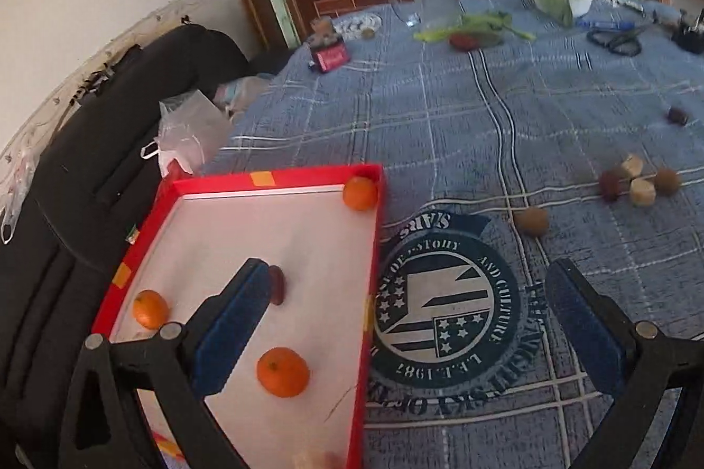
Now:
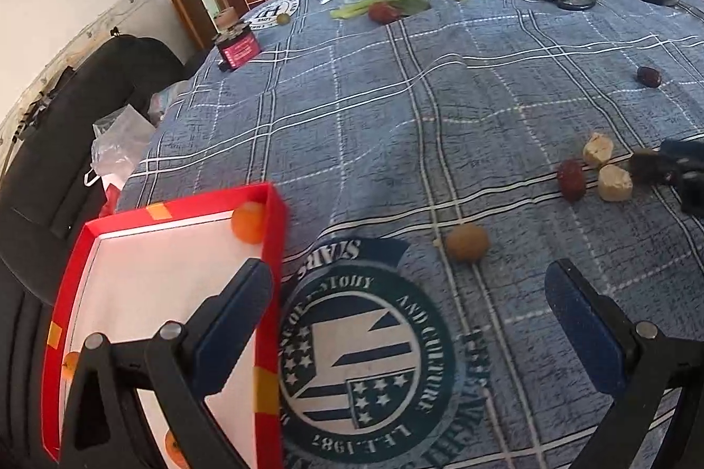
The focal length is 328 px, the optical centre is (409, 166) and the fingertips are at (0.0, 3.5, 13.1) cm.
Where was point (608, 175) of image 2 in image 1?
[637, 186]
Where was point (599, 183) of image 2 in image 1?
[631, 192]
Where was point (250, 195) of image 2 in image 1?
[361, 172]
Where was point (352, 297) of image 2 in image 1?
[443, 255]
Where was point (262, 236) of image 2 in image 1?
[374, 205]
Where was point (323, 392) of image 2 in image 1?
[412, 327]
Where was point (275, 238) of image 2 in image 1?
[381, 208]
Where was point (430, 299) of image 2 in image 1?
[504, 259]
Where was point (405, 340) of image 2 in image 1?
[483, 288]
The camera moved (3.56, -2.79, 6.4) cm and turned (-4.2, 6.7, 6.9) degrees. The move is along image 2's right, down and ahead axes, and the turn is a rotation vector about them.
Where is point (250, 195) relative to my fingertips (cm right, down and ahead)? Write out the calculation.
Match in image 1: (361, 172)
Lens distortion: too large to triangulate
Depth ≈ 20.8 cm
Right of the camera ≈ -11.1 cm
Down from the camera ≈ 2.0 cm
From the fingertips = (right, down, depth) - fingertips = (-11.1, 2.0, 20.8) - (0.0, 3.5, 13.1) = (-11.1, -1.5, 7.7) cm
Between the fingers? no
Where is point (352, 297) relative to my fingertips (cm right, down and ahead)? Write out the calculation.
Match in image 1: (443, 255)
Lens distortion: too large to triangulate
Depth ≈ 17.2 cm
Right of the camera ≈ -3.2 cm
Down from the camera ≈ 7.4 cm
From the fingertips = (right, down, depth) - fingertips = (-3.2, 7.4, 17.2) - (0.0, 3.5, 13.1) = (-3.2, 3.9, 4.1) cm
Between the fingers? no
